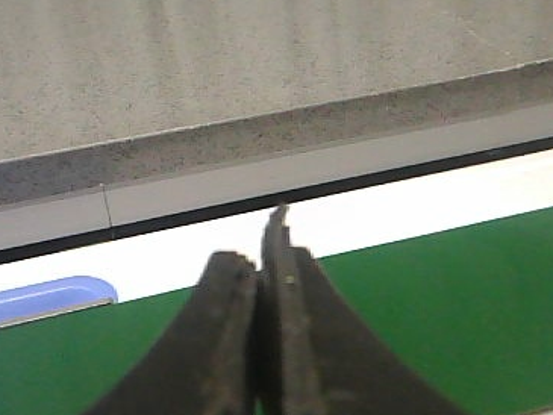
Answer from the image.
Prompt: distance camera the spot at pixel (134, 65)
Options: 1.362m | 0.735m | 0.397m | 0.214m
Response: 0.735m

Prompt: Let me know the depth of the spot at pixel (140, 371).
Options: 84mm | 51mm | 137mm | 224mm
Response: 84mm

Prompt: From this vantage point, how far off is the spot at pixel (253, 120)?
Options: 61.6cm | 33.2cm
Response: 61.6cm

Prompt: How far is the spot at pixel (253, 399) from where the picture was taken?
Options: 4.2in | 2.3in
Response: 4.2in

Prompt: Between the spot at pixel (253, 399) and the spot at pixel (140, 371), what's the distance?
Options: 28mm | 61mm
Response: 28mm

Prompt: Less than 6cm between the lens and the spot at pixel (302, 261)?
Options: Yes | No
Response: No

